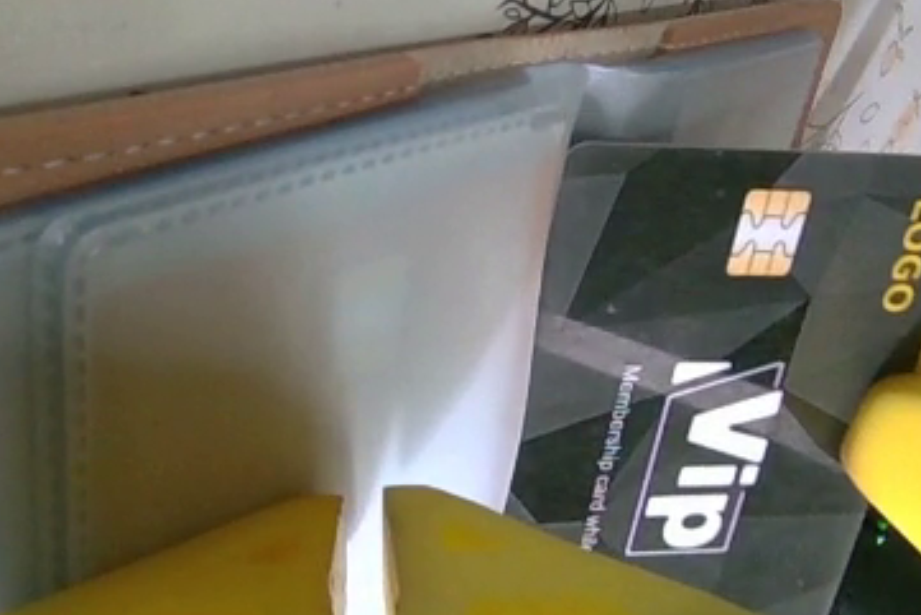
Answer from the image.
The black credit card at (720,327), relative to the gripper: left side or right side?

Right.

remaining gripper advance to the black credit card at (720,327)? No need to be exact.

3 centimetres.

